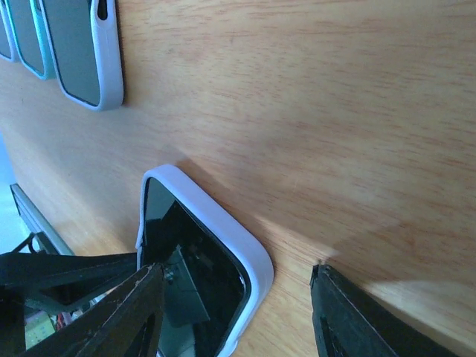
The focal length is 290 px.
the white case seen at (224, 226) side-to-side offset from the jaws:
5 mm to the left
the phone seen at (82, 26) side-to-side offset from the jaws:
76 mm to the left
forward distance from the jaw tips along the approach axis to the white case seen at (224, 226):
21 mm
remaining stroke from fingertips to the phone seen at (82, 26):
87 mm
